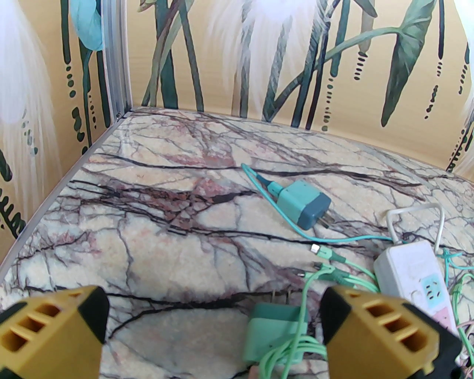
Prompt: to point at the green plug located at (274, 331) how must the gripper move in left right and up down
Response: To center the green plug located at (274, 331) on the tool axis, the gripper moves 4 centimeters right and 7 centimeters down.

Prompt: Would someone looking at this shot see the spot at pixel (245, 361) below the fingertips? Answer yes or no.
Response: Yes.

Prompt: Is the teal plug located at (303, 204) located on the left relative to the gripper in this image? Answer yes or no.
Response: no

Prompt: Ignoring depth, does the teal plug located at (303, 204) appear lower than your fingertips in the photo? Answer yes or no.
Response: No.

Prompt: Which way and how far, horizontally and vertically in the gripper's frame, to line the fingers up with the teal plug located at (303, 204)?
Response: The in-plane displacement from the gripper axis to the teal plug located at (303, 204) amounts to 9 centimeters right and 4 centimeters down.

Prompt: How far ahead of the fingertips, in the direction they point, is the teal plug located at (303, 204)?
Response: Projected onto the approach axis, the distance from the fingertips to the teal plug located at (303, 204) comes to 13 centimeters.

